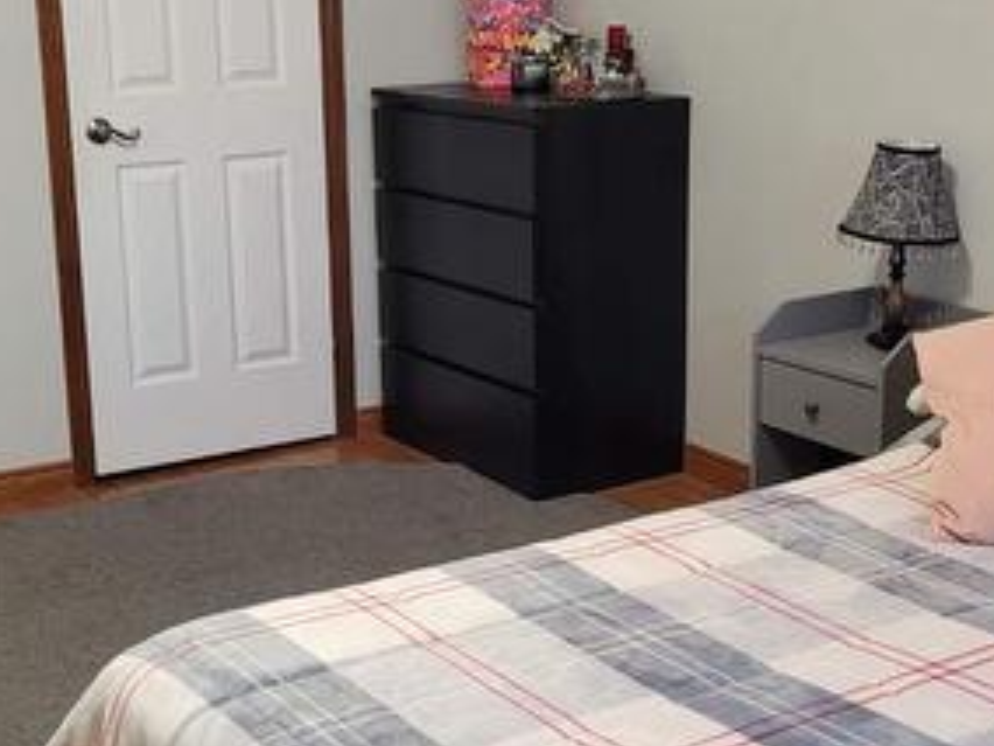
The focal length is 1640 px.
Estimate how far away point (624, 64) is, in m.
4.203
